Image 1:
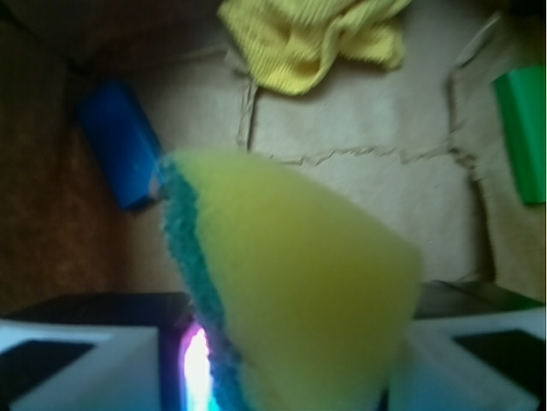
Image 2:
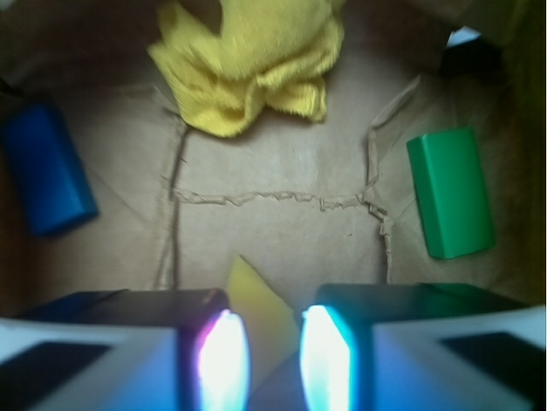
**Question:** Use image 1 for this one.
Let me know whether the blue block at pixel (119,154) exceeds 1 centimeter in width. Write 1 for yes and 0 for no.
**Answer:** 1

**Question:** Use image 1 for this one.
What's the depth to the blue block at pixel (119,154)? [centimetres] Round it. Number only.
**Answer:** 14

